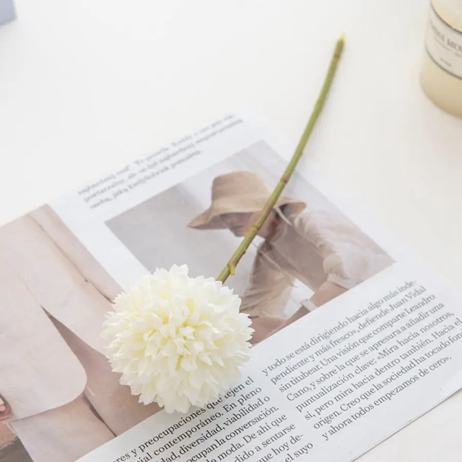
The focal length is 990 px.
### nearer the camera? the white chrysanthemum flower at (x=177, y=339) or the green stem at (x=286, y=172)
The white chrysanthemum flower.

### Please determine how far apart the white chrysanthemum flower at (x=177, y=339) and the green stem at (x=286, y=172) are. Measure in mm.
Roughly 109 mm.

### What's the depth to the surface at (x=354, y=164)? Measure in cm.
Roughly 41.6 cm.

